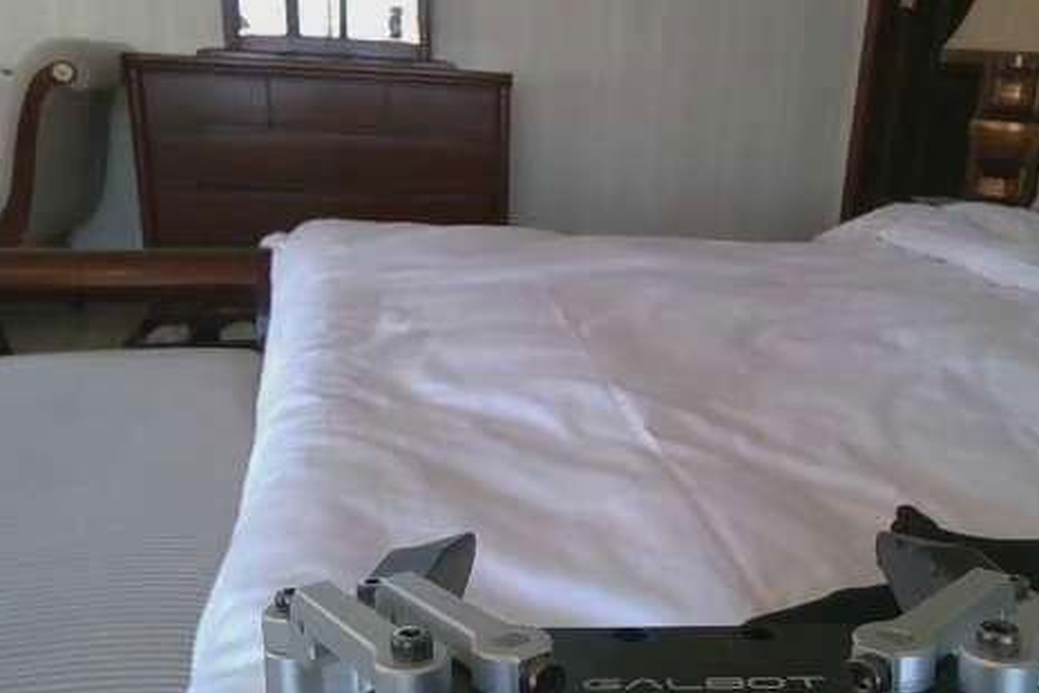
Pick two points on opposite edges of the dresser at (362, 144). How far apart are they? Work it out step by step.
Actual size ≈ 112.8 cm
Opposite edges: (137, 151), (507, 141)
Apparent size = √((507 - 137)² + (151 - 141)²) = 370 px
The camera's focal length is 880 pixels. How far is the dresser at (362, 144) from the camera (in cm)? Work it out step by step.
Depth = focal length · actual size / apparent size = 880 · 112.8 / 370 = 268.3 cm
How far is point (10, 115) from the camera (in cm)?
230.1
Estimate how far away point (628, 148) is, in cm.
357.0
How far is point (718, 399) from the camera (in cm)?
81.4
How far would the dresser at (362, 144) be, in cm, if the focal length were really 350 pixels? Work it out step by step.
Depth = focal length · actual size / apparent size = 350 · 112.8 / 370 = 106.7 cm
